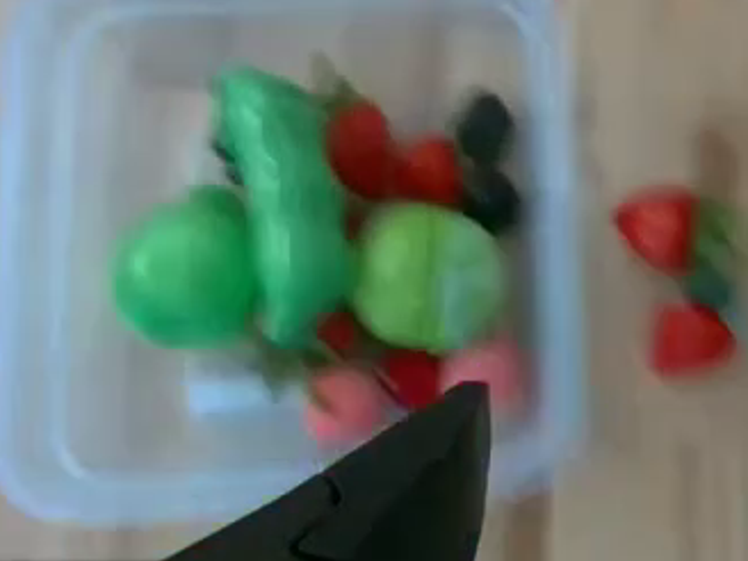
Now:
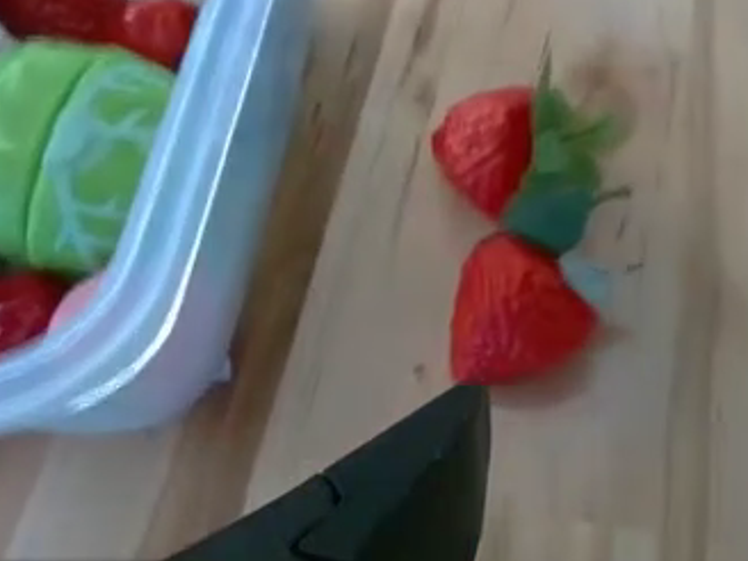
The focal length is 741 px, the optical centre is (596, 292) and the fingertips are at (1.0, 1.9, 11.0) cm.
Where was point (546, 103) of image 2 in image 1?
[700, 209]
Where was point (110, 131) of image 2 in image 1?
[469, 281]
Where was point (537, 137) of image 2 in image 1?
[698, 235]
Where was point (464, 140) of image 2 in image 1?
[648, 233]
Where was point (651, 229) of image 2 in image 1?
out of view
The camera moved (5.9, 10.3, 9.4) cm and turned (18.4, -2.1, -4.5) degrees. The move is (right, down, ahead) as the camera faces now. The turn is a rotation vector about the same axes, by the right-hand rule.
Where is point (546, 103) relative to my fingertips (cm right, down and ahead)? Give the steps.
In image 1: (700, 209)
Lens distortion: small
Corrected for the turn = (700, 209) rotated by (-18.4, 2.1, 4.5) degrees = (727, 459)
Parallax in y = 459 - 103 = 356 px
Pixels from centre = 459 - 292 = 167 px
Depth = (focal length * move down - pixels from centre * move ahead) / parallax = (741 * 10.3 - 167 * 9.4) / 356 = (7632.3 - 1569.8) / 356 = 6062.5 / 356 = 17.0 cm
Right of the camera = (x - centre x) * depth / focal length = (546 - 596) * 17.0 / 741 = -1.1 cm
Down from the camera = (y - centre y) * depth / focal length = (103 - 292) * 17.0 / 741 = -4.3 cm
From the fingertips = (right, down, depth) - fingertips = (-1.1, -4.3, 17.0) - (1.0, 1.9, 11.0) = (-2.1, -6.2, 6.0) cm
Between the fingers? no
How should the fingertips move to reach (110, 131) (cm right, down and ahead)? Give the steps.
In image 1: (469, 281)
Lens distortion: small
Corrected for the turn = (469, 281) rotated by (-18.4, 2.1, 4.5) degrees = (483, 516)
Parallax in y = 516 - 131 = 385 px
Pixels from centre = 516 - 292 = 224 px
Depth = (focal length * move down - pixels from centre * move ahead) / parallax = (741 * 10.3 - 224 * 9.4) / 385 = (7632.3 - 2105.6) / 385 = 5526.7 / 385 = 14.4 cm
Right of the camera ≈ -9.6 cm
Down from the camera ≈ -3.2 cm
From the fingertips = (right, down, depth) - fingertips = (-9.6, -3.2, 14.4) - (1.0, 1.9, 11.0) = (-10.6, -5.1, 3.4) cm
Between the fingers? no
